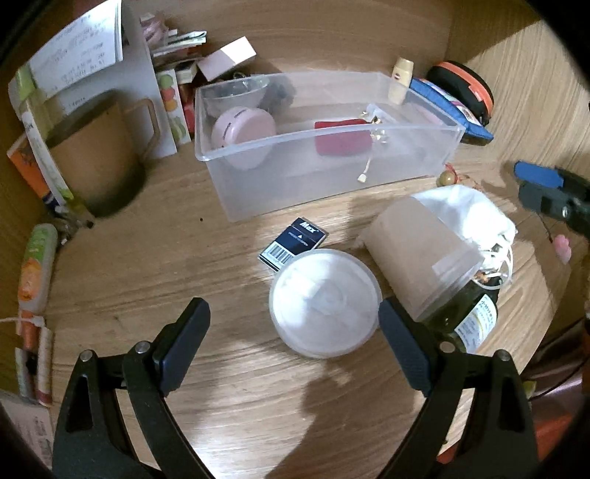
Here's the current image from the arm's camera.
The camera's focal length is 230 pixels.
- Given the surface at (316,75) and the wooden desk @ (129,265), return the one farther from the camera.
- The surface at (316,75)
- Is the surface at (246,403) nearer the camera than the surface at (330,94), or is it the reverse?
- The surface at (246,403)
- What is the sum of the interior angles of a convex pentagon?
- 540 degrees
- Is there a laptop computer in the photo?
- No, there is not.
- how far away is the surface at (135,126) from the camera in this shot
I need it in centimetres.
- 20.1 cm
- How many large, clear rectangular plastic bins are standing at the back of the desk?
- There is one large, clear rectangular plastic bin.
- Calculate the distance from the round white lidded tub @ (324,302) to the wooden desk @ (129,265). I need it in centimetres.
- 17.2 cm
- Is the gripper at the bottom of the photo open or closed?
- The gripper is open.
